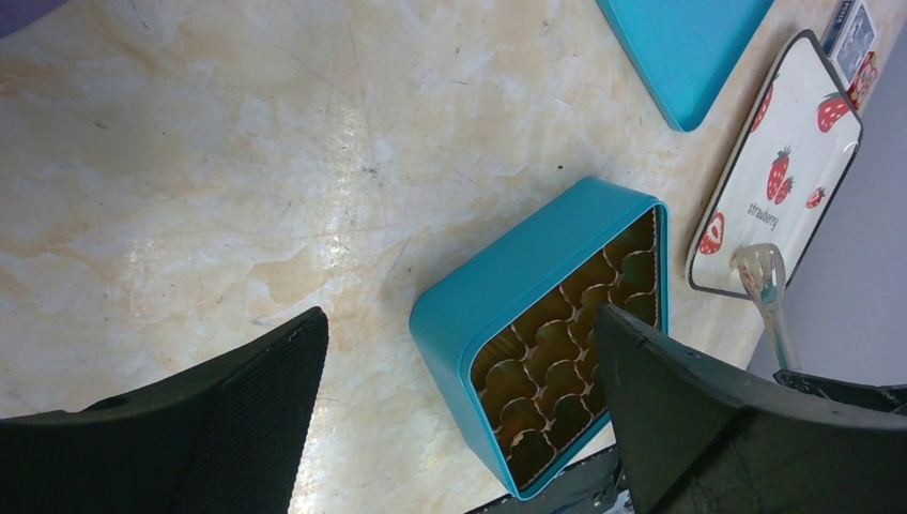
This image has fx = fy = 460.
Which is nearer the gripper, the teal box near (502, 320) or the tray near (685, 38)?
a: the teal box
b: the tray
a
